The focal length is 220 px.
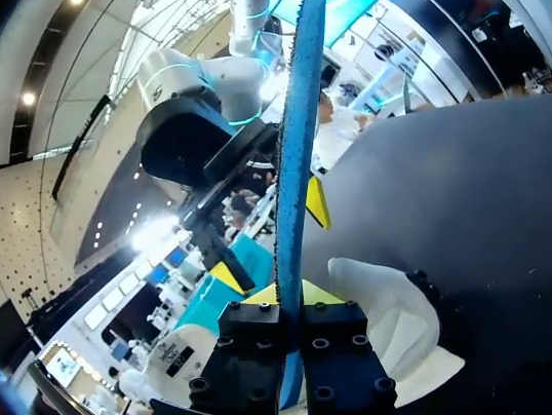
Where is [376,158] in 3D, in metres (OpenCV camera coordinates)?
(0.268, -0.131, 0.531)

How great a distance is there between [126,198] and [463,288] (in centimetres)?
662.0

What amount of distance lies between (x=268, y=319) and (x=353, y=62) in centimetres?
480.4

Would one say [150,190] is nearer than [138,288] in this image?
No

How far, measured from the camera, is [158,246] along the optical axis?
5.651 m

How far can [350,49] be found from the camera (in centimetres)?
319.2

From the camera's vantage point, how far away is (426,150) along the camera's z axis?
1.045 ft

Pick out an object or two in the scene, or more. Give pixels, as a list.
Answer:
- insole (298, 152)

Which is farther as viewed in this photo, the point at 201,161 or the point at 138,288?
the point at 138,288

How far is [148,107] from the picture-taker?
0.718 feet

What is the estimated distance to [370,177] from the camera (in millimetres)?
481

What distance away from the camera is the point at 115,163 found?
4.317 m

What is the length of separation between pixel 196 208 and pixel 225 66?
0.788 ft

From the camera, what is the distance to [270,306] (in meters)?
0.081

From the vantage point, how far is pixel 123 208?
509.1 centimetres

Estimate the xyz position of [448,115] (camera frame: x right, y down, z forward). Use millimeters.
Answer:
(338, -179, 298)

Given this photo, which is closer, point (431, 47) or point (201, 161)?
point (201, 161)
